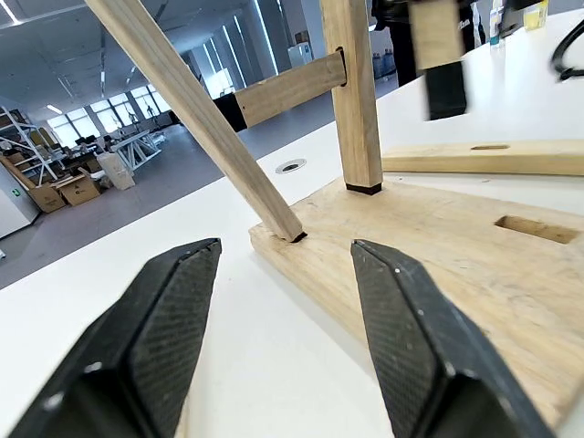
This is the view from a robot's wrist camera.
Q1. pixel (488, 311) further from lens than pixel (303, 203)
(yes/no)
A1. No.

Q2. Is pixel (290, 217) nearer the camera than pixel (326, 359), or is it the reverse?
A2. pixel (326, 359)

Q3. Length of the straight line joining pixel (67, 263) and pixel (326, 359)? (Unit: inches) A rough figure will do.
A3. 18

